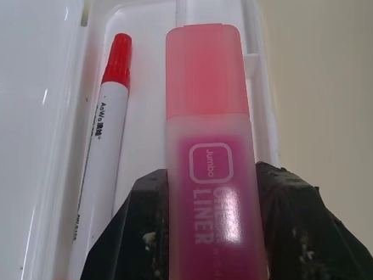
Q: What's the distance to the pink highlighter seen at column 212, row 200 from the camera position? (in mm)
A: About 87 mm
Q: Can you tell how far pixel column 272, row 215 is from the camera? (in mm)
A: About 84 mm
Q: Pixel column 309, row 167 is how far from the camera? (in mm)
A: About 136 mm
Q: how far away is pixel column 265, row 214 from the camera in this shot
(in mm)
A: About 88 mm
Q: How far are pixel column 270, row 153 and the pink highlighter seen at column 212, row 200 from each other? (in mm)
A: About 50 mm
